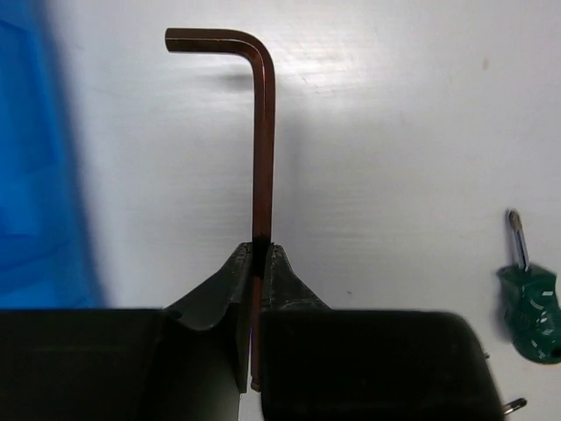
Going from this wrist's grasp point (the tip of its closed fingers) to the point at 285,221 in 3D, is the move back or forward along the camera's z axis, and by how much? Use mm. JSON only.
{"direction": "forward", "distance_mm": 68}

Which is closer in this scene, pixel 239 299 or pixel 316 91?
pixel 239 299

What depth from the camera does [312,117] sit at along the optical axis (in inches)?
7.82

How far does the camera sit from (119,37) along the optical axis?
0.190m

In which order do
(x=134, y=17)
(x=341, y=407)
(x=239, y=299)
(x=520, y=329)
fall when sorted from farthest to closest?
(x=520, y=329), (x=134, y=17), (x=239, y=299), (x=341, y=407)

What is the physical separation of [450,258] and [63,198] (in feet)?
0.784

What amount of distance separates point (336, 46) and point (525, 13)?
100 mm

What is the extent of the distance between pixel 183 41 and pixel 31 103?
0.345 ft

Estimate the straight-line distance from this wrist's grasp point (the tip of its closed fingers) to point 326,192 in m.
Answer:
0.078

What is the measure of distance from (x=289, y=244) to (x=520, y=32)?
173mm

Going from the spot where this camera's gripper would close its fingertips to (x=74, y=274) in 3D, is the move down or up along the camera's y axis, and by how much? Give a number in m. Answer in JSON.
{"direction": "down", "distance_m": 0.020}

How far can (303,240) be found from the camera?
0.725ft

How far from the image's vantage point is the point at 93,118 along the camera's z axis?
20.4 centimetres

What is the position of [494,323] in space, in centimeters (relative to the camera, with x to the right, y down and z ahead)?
(15.2, 7.5, 23.4)

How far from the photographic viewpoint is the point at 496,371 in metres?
0.245

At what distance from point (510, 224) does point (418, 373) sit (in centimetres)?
22.2

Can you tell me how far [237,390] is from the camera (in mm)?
87

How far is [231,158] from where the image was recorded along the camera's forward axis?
207 millimetres

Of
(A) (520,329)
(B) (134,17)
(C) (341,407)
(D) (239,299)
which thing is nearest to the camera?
(C) (341,407)

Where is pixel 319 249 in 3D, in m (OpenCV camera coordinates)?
(0.029, 0.023, 0.222)

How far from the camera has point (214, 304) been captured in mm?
83

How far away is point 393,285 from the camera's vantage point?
22.8cm

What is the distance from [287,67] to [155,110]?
81mm

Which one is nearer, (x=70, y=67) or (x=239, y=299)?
(x=239, y=299)

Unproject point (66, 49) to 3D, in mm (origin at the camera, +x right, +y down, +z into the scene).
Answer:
(-118, -93, 193)

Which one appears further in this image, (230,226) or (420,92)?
(230,226)

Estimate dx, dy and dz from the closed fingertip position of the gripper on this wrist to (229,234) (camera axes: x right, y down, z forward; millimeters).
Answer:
(-23, -3, 72)
